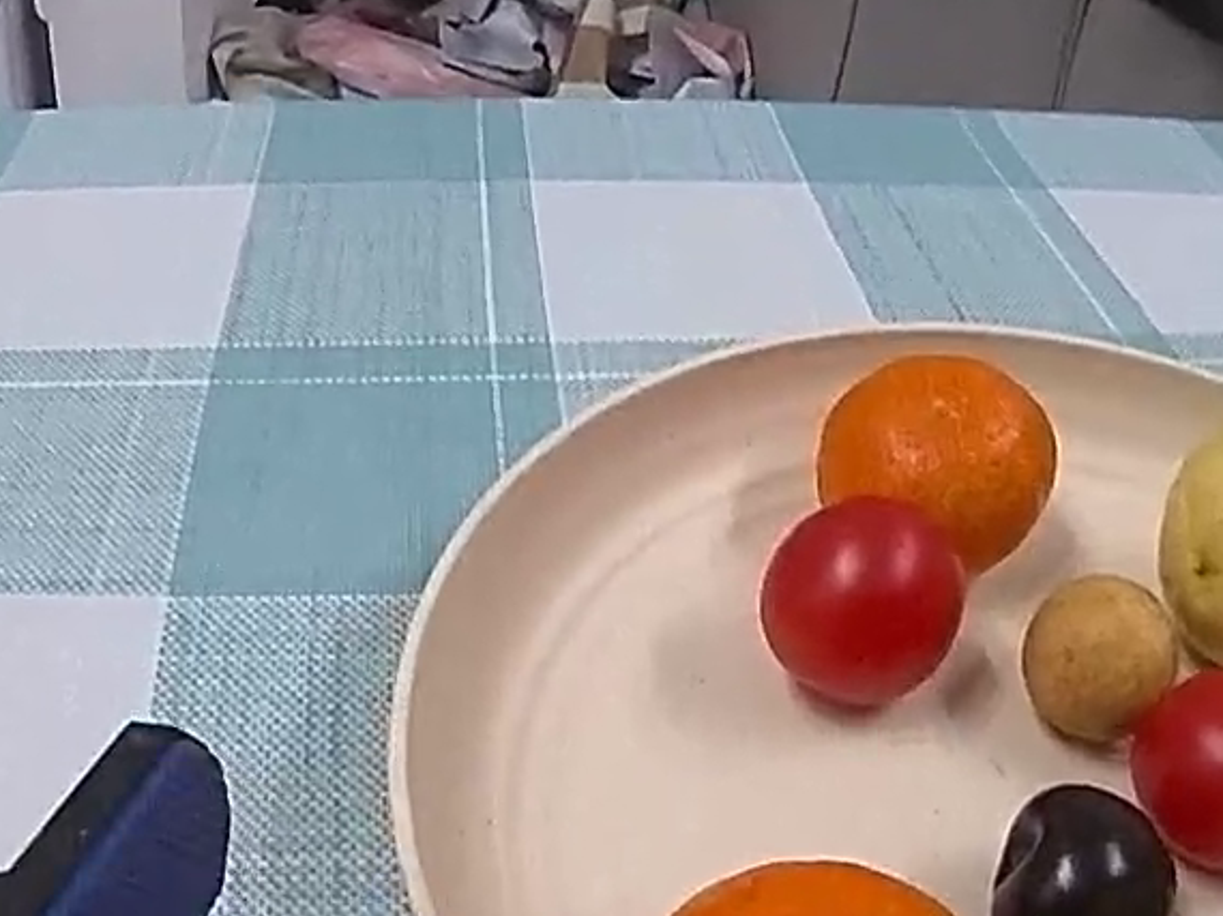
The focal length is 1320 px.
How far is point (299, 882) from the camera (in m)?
0.167
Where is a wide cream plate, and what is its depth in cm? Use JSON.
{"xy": [599, 739], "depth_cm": 19.1}
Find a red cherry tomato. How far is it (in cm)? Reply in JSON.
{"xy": [863, 595], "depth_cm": 18.7}
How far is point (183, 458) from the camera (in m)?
0.236
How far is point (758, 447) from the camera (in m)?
0.242
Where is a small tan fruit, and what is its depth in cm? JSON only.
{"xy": [1101, 653], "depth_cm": 19.0}
